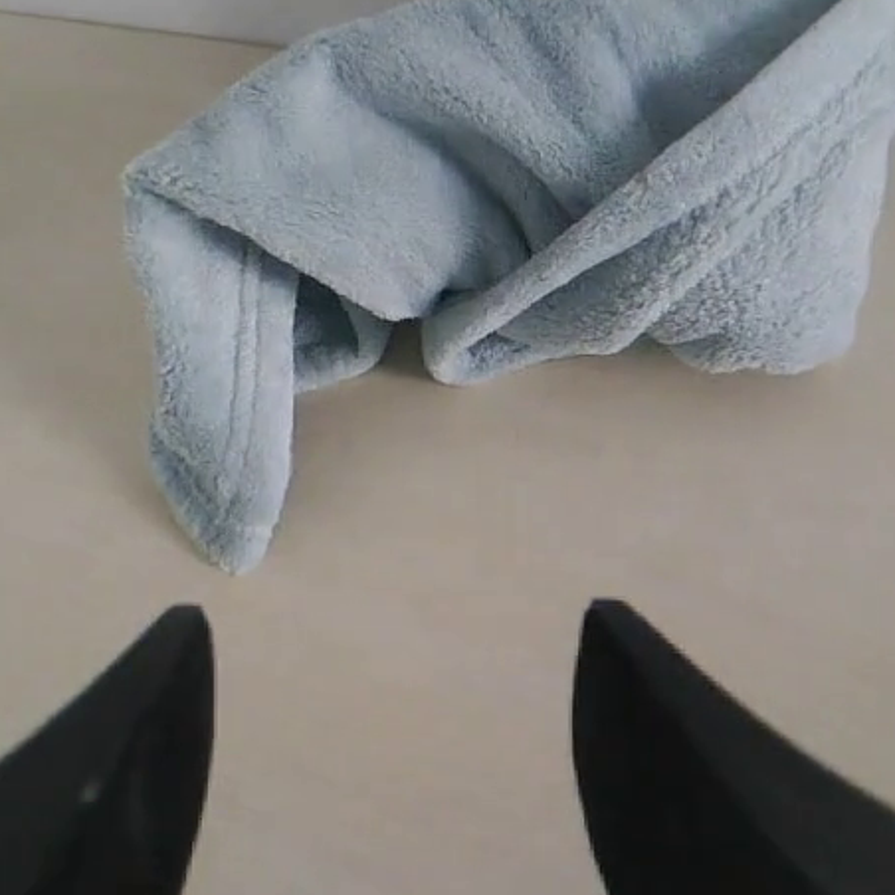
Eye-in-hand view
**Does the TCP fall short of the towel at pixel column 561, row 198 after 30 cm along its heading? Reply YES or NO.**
NO

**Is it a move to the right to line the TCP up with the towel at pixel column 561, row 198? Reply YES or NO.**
YES

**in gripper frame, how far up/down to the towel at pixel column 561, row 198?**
2.7 cm up

